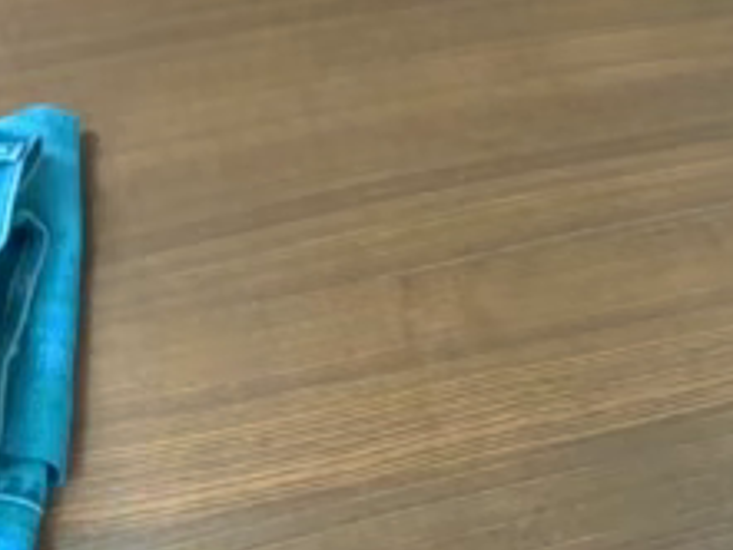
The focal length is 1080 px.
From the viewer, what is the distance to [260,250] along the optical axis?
540mm

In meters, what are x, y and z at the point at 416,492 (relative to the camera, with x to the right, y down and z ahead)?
(0.023, 0.094, 0.473)

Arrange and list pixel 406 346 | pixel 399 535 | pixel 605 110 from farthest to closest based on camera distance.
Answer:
pixel 605 110
pixel 406 346
pixel 399 535

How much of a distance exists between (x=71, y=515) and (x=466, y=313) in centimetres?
19.7

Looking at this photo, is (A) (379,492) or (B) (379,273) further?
(B) (379,273)

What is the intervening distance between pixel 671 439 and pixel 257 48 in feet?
1.028

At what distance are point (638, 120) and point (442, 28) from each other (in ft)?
0.415

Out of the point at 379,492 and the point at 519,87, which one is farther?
the point at 519,87

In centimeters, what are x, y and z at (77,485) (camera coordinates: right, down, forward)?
(-12.1, 9.0, 47.6)

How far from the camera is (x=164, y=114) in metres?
0.587

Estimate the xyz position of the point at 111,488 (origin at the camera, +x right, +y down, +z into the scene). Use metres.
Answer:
(-0.107, 0.091, 0.475)

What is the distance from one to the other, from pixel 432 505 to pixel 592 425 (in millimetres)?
83

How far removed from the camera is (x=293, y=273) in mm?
533

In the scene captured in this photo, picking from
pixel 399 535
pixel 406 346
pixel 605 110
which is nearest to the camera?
pixel 399 535

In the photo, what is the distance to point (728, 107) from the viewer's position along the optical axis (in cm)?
59.2

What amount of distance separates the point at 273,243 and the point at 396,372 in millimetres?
94

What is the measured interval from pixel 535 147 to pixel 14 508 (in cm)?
31.0

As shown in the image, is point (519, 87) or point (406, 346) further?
point (519, 87)

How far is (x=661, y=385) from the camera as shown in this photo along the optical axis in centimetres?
49.9

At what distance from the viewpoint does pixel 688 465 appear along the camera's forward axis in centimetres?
47.7

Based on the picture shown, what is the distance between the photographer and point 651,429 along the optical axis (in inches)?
19.20

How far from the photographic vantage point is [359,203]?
0.556 metres

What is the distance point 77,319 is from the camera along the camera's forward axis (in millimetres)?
509
